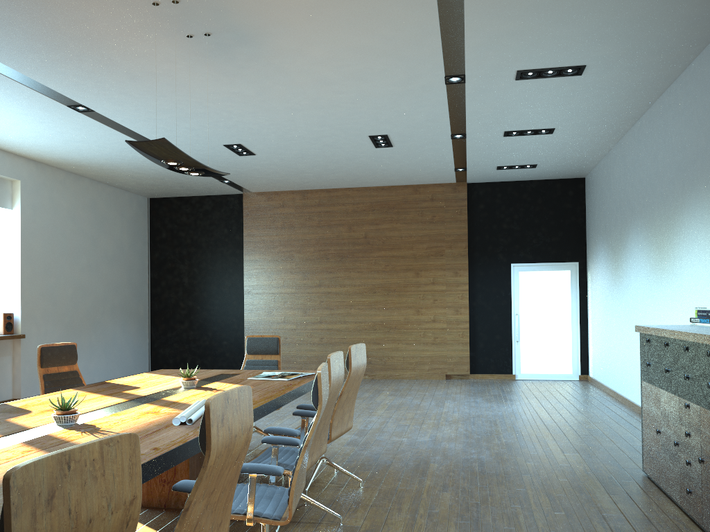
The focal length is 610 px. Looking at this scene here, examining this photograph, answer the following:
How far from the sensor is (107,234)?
1135cm

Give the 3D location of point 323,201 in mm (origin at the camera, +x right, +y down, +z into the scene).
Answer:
(-618, -1826, 12035)

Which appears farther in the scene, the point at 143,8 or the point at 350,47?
the point at 350,47

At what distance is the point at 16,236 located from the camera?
916 cm

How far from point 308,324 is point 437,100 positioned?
6.13 m

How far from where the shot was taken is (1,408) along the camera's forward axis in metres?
3.94

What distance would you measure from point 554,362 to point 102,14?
9309 millimetres

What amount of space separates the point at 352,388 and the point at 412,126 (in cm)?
424

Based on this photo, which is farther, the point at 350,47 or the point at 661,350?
the point at 350,47

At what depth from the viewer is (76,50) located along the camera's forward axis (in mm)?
5426

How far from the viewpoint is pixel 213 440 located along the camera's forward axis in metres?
2.10

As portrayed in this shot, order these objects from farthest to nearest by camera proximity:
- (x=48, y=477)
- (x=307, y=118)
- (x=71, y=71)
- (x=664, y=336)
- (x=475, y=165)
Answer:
(x=475, y=165), (x=307, y=118), (x=71, y=71), (x=664, y=336), (x=48, y=477)

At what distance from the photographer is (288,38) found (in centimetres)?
524

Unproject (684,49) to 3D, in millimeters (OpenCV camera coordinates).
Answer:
(2989, -2222, 5568)

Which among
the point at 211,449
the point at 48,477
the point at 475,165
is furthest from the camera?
the point at 475,165

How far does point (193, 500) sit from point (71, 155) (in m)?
8.46

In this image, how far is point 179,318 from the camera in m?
12.7

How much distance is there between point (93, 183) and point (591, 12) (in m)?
8.96

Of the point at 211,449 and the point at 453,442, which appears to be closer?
the point at 211,449

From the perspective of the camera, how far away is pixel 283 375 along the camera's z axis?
5.39 m

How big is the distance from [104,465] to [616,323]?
8.82m

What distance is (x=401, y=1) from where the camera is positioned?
4617 mm

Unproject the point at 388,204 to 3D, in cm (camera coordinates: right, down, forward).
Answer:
(65, -174, 1180)
